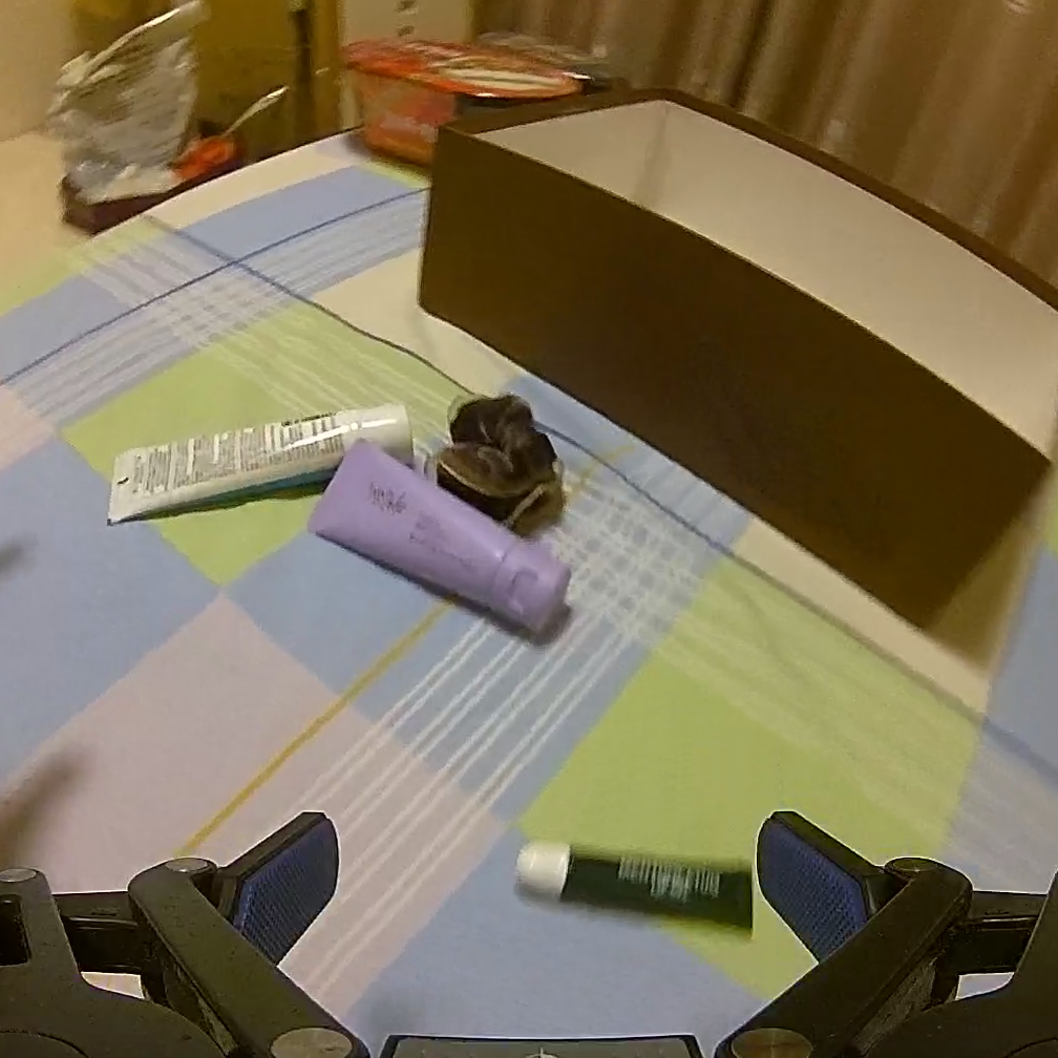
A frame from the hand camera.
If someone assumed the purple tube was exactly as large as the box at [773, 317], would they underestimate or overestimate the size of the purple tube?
overestimate
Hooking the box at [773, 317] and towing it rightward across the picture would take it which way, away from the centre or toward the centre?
away from the centre
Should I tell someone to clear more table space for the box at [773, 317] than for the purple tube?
yes
